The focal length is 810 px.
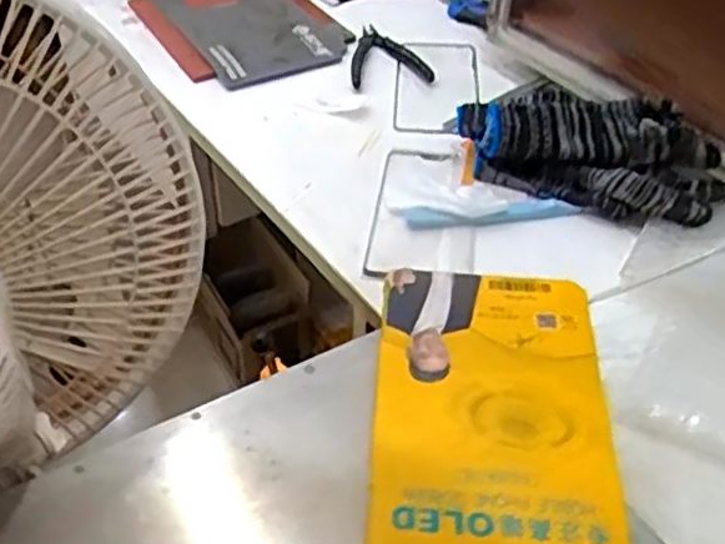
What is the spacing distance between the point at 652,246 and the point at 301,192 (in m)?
0.251

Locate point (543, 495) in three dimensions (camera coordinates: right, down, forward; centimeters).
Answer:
(7.4, 9.2, 33.7)

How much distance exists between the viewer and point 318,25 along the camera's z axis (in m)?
0.809

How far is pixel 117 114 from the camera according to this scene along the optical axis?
43.8 cm

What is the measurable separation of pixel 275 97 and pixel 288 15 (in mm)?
134

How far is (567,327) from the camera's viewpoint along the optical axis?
417mm

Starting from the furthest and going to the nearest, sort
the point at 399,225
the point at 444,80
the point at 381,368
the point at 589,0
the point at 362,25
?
the point at 362,25
the point at 444,80
the point at 399,225
the point at 381,368
the point at 589,0

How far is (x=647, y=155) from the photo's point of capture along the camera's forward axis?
595 mm

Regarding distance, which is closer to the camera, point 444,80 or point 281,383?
point 281,383

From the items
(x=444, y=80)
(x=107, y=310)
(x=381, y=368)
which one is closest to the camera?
(x=381, y=368)

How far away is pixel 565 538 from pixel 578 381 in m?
0.088

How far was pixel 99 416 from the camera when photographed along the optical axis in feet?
1.671

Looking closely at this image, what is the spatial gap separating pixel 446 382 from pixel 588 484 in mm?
79

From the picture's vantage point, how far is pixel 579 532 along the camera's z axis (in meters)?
0.327

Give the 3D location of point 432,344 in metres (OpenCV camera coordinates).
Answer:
(0.034, 0.036, 0.403)

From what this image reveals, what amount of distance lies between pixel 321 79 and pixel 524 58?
182 millimetres

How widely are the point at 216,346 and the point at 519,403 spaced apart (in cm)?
113.3

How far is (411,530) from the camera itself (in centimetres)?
32.9

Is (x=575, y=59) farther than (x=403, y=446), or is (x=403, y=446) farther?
(x=575, y=59)

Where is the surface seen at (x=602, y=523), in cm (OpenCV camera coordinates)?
(9.6, 10.1, 33.1)

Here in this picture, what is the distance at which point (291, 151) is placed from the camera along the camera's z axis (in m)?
0.658

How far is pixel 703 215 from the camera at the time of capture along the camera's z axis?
56.2 cm

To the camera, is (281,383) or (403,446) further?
(281,383)
